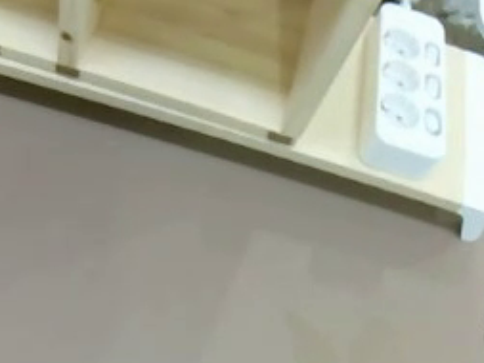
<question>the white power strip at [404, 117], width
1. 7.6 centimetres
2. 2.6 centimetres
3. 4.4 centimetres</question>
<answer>1. 7.6 centimetres</answer>
